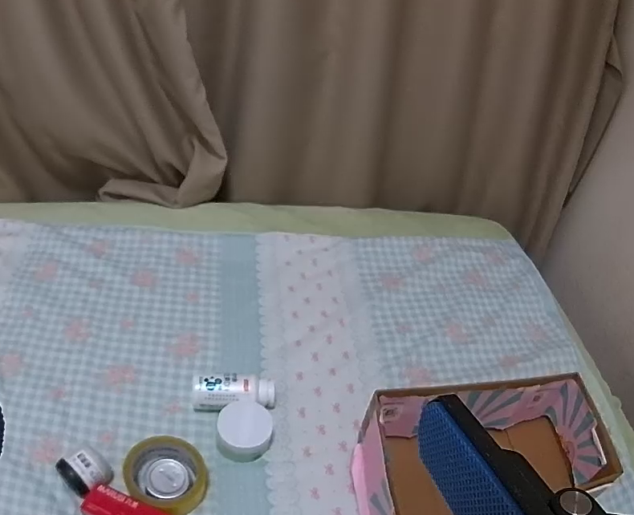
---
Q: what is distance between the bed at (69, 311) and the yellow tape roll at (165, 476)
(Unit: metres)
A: 0.37
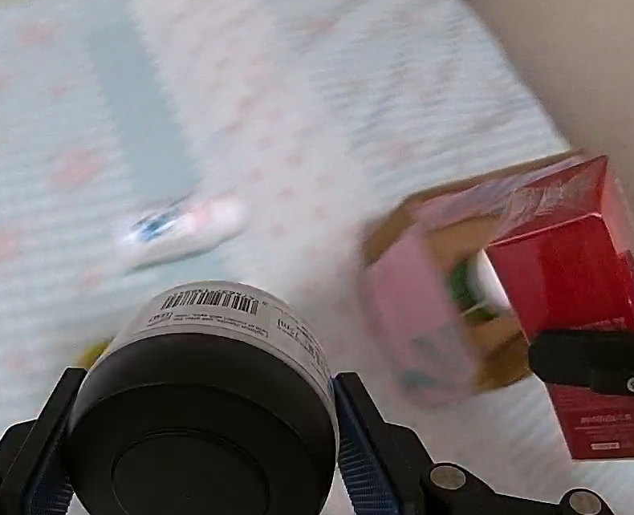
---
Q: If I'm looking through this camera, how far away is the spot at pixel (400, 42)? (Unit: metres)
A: 0.66
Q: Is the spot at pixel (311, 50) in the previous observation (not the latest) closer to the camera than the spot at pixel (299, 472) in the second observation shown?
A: no
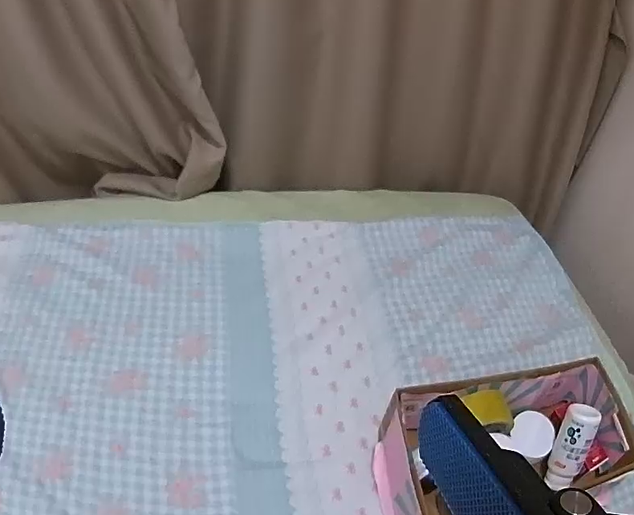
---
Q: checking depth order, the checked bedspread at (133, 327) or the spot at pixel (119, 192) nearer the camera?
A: checked bedspread at (133, 327)
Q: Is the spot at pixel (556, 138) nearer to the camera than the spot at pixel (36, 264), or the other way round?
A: spot at pixel (36, 264)
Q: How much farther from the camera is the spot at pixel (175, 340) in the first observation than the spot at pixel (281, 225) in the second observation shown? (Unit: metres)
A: 0.28
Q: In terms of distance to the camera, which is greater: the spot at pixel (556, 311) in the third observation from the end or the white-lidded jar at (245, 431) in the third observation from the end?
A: spot at pixel (556, 311) in the third observation from the end
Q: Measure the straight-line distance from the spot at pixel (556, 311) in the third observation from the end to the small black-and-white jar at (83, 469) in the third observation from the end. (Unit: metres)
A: 0.90
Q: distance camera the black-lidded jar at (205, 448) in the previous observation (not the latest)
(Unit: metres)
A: 0.08
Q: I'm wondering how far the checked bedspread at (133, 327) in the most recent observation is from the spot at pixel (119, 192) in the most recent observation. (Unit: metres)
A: 0.39
